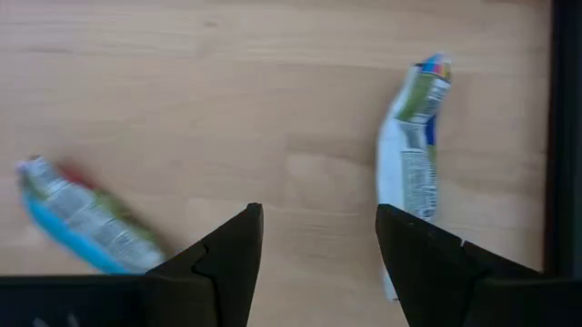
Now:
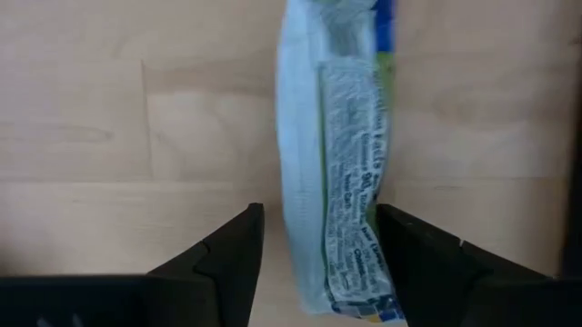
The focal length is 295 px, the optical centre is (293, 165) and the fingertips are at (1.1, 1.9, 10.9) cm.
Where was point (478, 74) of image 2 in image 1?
[485, 164]
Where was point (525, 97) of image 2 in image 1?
[513, 179]
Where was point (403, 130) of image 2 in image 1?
[442, 192]
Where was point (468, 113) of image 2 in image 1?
[480, 185]
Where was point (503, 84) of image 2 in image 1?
[499, 170]
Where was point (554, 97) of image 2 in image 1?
[530, 182]
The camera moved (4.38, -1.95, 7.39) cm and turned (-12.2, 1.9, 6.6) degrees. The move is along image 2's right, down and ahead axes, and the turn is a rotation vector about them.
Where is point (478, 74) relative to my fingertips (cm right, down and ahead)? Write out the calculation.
Same point in image 1: (485, 164)
Lens distortion: small
Corrected for the turn = (485, 164) rotated by (12.2, -1.9, -6.6) degrees = (472, 79)
Parallax in x = 472 - 478 = -6 px, too small to triangulate
Estimated depth ≈ 10.1 cm
Right of the camera = (x - centre x) * depth / focal length = (478 - 293) * 10.1 / 295 = 6.3 cm
Down from the camera = (y - centre y) * depth / focal length = (74 - 165) * 10.1 / 295 = -3.1 cm
Offset = (right, down, depth) - fingertips = (6.3, -3.1, 10.1) - (1.1, 1.9, 10.9) = (5.2, -5.0, -0.8) cm
Is that point where the fingertips would close? no
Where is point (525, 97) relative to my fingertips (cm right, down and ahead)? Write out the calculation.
Same point in image 1: (513, 179)
Lens distortion: small, but the shift is too small to rely on once the turn is undone
Estimated depth ≈ 10.0 cm
Right of the camera = (x - centre x) * depth / focal length = (525 - 293) * 10.0 / 295 = 7.9 cm
Down from the camera = (y - centre y) * depth / focal length = (97 - 165) * 10.0 / 295 = -2.3 cm
Offset = (right, down, depth) - fingertips = (7.9, -2.3, 10.0) - (1.1, 1.9, 10.9) = (6.8, -4.2, -0.9) cm
Is that point where the fingertips would close? no
